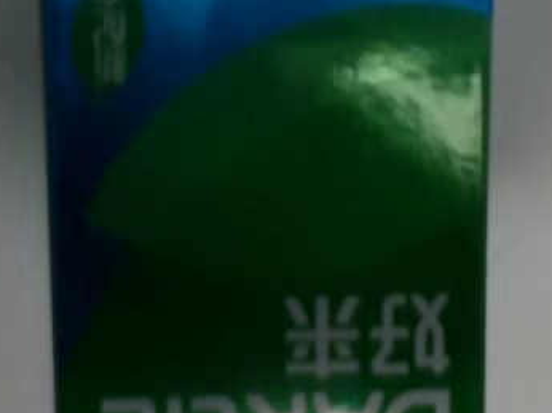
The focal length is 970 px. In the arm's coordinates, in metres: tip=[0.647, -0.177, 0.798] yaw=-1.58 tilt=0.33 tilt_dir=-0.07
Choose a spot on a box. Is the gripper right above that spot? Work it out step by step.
Box: at (268, 166)
Spot straight below the gripper: (229, 392)
Error right in the image ≈ 0.005 m
Error up in the image ≈ 0.028 m
Image right, in the arm's axes = (cos(yaw), sin(yaw)) = (cos(-1.58), sin(-1.58)) = (-0.009, -1.000)
Image up, in the arm's axes = (-sin(yaw), cos(yaw)) = (1.000, -0.009)
Move = error right × image right + error up × image up = 0.005 × (-0.009, -1.000) + 0.028 × (1.000, -0.009) = (0.028, -0.005) m
New position = tip + move = (0.647, -0.177) + (0.028, -0.005) = (0.675, -0.182) m
Length of the move = √(0.028² + (-0.005)²) = 0.028 m
Lined up (within 0.02 m)? 0.028 ≥ 0.02, so no
